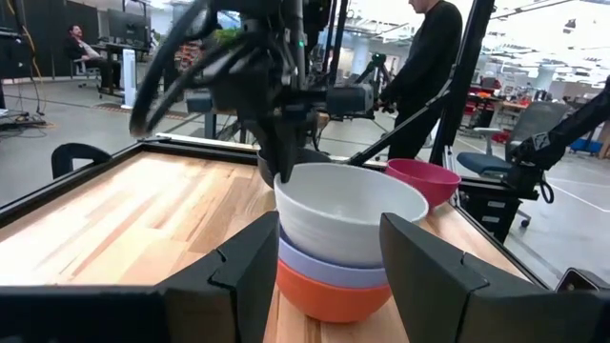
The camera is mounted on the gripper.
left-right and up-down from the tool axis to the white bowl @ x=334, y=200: Right: 2 cm / down: 10 cm
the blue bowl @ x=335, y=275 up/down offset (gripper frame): Down: 11 cm
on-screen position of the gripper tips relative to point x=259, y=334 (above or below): Above
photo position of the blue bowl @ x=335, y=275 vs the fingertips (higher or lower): Lower
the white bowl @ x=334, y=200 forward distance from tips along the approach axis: 24 cm
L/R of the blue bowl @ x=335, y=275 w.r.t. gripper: Right
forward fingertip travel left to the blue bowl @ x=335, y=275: 11 cm
